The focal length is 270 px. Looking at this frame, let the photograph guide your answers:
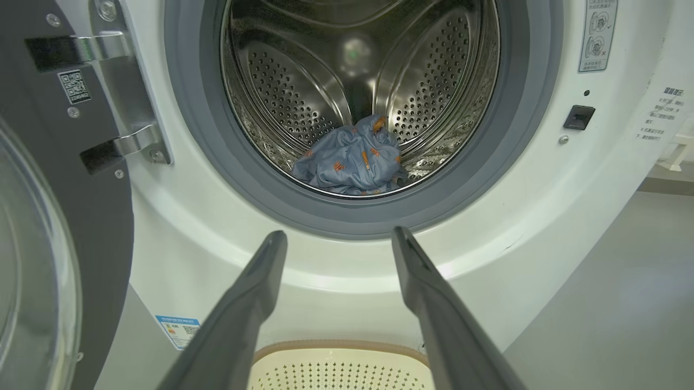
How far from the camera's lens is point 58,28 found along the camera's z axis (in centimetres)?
14.5

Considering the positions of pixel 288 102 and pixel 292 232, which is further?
pixel 288 102

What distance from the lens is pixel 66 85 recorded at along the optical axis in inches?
6.07

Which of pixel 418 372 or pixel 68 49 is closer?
pixel 68 49

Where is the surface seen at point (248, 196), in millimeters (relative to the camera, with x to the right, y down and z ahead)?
(-98, 8, 271)

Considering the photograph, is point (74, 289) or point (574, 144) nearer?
point (74, 289)

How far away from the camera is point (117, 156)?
0.657 ft

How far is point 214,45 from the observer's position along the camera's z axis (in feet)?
0.701

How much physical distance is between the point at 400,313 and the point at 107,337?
0.312 meters

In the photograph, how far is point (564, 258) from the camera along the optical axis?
29.7 centimetres

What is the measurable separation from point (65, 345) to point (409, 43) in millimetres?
572

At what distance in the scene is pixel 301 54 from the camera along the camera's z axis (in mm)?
488

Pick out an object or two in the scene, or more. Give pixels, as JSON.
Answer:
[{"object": "door", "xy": [32, 260]}]

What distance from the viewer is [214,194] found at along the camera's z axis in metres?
0.270

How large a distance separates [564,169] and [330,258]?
0.863ft

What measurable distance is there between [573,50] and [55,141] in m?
0.357

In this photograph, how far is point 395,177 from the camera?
16.15 inches

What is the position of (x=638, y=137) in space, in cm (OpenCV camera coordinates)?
(25.1, -4.4, 21.3)
